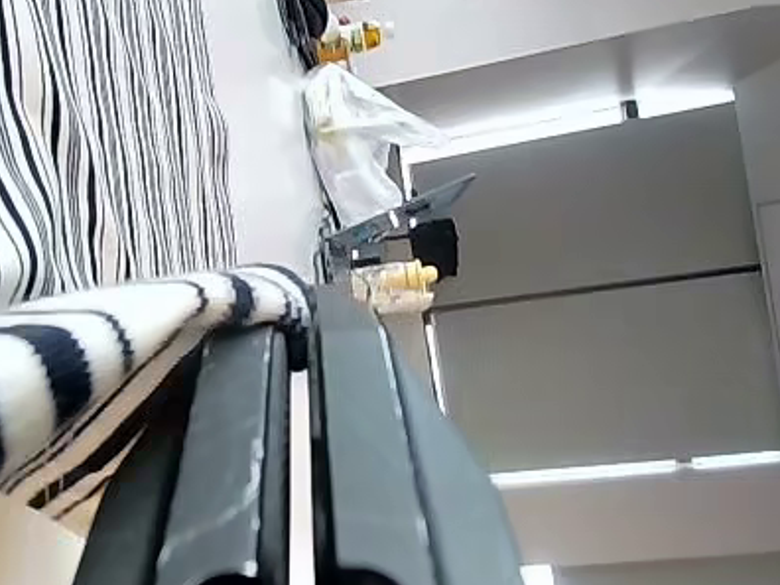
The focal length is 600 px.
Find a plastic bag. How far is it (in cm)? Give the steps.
Position in the image: (355, 121)
Endpoints: (326, 184), (383, 97)
Apparent span = sqrt((383 - 326)^2 + (184 - 97)^2) = 104 px
Physical span ≈ 16.3 cm
Distance = focal length * physical span / apparent span = 600 * 16.3 / 104 = 94.0 cm
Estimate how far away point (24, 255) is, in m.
0.179
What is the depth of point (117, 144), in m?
0.276
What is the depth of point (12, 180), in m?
0.185
